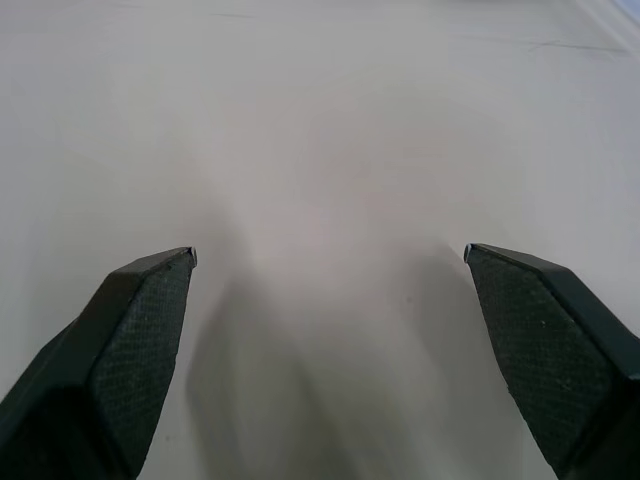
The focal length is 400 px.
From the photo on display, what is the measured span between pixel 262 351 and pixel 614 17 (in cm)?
26.5

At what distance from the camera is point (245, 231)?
0.127 meters

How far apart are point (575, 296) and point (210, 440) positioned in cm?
8.2

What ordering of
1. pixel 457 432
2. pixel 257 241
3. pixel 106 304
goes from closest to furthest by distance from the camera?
pixel 106 304 < pixel 457 432 < pixel 257 241

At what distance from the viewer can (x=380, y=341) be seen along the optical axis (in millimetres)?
105

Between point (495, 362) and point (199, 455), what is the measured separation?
0.246 ft

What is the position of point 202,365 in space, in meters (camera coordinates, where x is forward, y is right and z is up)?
(0.102, -0.029, -0.033)

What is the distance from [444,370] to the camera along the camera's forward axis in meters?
0.100

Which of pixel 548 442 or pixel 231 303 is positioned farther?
pixel 231 303

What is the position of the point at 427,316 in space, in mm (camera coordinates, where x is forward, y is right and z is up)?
(108, 31, -21)

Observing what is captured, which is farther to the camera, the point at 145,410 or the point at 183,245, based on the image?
the point at 183,245

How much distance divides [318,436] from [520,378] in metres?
0.046

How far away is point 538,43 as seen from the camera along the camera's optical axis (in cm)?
20.7

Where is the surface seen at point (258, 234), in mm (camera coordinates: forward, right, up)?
(127, -18, 2)

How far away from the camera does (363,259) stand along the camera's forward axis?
119 millimetres

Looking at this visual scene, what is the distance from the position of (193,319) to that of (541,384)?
8.4 cm

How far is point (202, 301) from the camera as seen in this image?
0.113 meters

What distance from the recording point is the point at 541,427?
6.8 cm

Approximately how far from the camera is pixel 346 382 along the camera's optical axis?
0.324 feet

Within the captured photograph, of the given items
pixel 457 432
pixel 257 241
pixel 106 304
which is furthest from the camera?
pixel 257 241

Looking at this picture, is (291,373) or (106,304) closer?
(106,304)

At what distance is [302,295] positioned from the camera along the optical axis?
11.3 centimetres

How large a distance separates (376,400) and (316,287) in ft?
0.114
